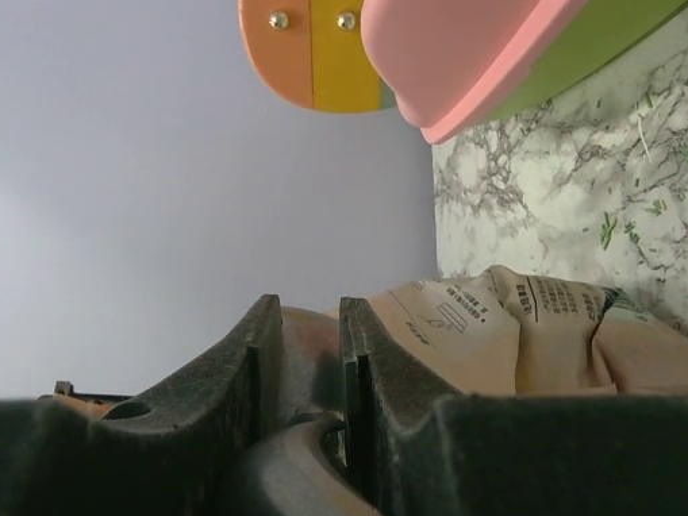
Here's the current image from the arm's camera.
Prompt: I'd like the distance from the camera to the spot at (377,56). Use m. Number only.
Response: 0.263

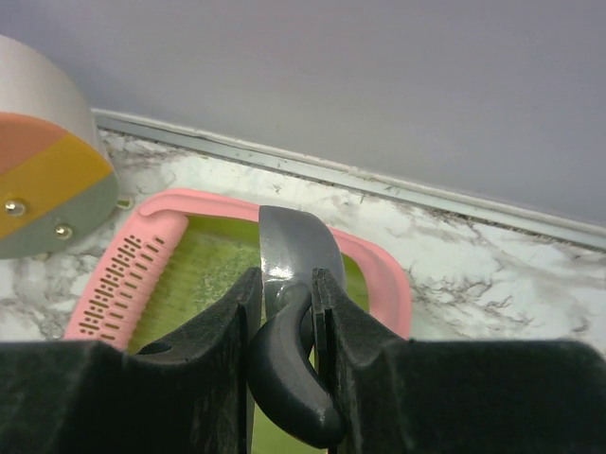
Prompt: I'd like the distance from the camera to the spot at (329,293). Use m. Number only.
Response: 0.113

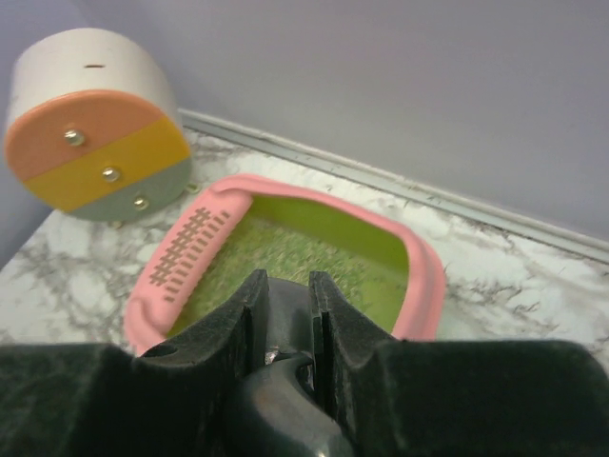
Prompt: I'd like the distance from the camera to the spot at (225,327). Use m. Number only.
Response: 0.091

